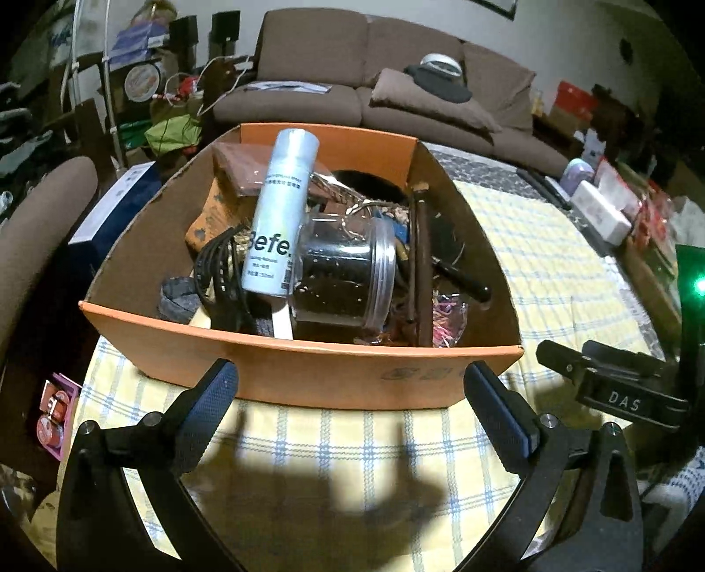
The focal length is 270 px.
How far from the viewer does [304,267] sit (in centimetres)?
16.6

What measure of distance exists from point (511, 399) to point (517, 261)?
1.055 ft

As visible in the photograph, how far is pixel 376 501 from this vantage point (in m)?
0.14

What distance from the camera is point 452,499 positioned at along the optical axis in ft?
0.47

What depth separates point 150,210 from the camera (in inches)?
6.21

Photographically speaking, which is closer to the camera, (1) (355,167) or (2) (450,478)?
(2) (450,478)

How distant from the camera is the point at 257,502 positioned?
134mm

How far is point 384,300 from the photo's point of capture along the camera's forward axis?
0.560 feet

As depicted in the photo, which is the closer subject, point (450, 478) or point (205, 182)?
point (450, 478)

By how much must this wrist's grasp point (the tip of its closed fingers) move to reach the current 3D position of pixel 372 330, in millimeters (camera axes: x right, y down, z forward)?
(16, -8, 56)

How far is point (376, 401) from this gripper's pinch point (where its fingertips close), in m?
0.06

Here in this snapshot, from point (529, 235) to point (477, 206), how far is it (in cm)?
10.4

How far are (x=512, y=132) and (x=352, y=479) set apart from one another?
1.26m

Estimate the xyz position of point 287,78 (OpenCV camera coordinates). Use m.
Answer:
(-0.345, -1.183, 1.162)

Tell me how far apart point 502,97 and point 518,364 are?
1.71 meters

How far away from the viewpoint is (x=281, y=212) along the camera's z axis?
0.16 m

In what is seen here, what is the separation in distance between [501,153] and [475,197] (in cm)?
72.4

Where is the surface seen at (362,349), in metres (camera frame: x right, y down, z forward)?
(0.006, 0.025, 0.115)

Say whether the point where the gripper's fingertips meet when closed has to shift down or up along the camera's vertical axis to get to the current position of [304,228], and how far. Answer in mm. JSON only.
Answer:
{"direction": "up", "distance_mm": 75}

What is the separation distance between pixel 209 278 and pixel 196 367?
2.53 inches

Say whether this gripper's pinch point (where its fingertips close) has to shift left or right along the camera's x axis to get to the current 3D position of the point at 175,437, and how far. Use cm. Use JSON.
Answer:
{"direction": "left", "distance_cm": 4.9}

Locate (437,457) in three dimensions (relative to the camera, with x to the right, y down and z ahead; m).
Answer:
(0.065, 0.122, 0.166)

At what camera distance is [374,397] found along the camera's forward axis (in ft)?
0.53

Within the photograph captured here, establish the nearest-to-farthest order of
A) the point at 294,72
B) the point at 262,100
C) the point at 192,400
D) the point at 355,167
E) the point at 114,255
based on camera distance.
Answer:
the point at 192,400 → the point at 114,255 → the point at 355,167 → the point at 262,100 → the point at 294,72

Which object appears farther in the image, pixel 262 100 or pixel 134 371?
pixel 262 100

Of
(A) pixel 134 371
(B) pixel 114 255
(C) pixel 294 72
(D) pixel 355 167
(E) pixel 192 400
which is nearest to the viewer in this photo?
(E) pixel 192 400

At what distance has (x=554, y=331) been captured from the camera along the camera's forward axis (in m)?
0.25
